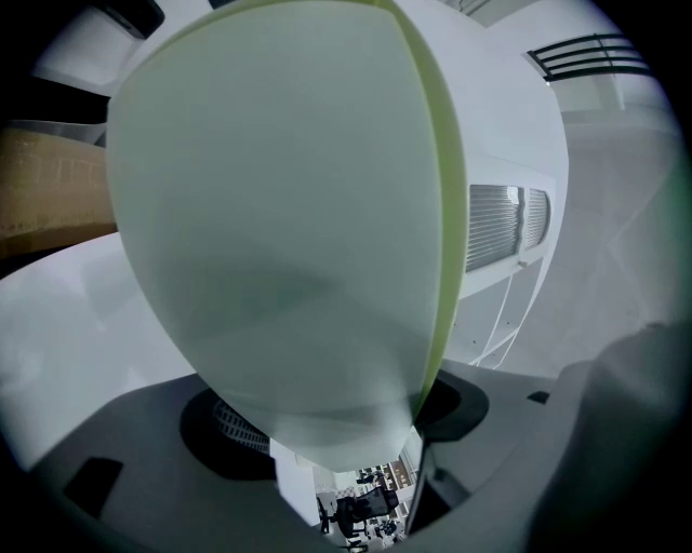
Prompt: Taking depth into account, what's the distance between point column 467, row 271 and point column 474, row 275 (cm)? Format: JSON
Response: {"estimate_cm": 2.7}

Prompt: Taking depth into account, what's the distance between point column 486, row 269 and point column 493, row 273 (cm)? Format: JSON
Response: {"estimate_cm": 4.2}

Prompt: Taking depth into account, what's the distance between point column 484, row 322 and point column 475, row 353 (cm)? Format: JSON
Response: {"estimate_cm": 13.9}

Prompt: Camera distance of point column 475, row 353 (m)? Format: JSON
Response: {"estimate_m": 0.507}

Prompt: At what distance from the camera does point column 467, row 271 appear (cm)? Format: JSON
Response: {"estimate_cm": 28.2}

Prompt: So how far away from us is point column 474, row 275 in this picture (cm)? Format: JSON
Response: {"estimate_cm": 28.9}

